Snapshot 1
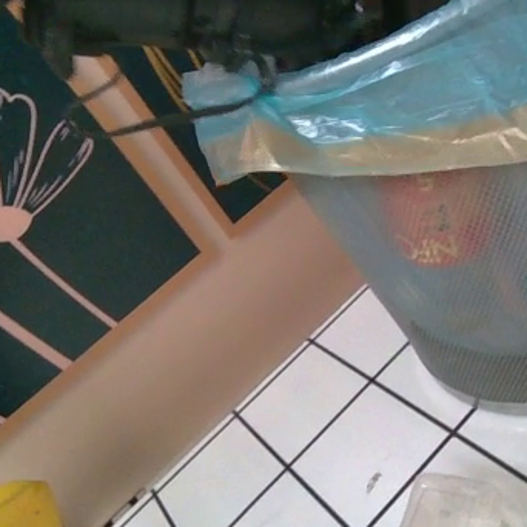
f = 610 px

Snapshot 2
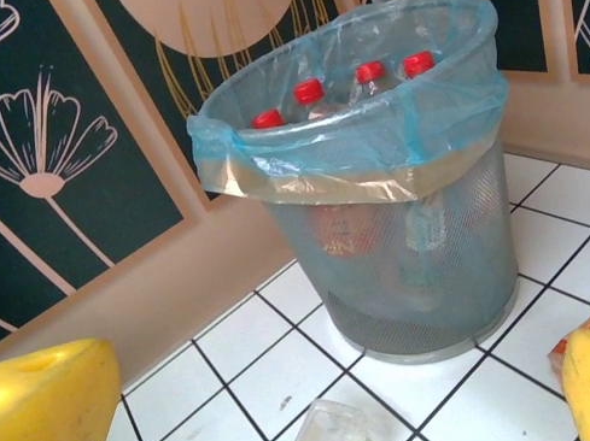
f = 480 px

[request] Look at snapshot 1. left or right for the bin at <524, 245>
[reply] right
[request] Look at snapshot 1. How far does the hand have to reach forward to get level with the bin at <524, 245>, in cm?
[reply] 21.7
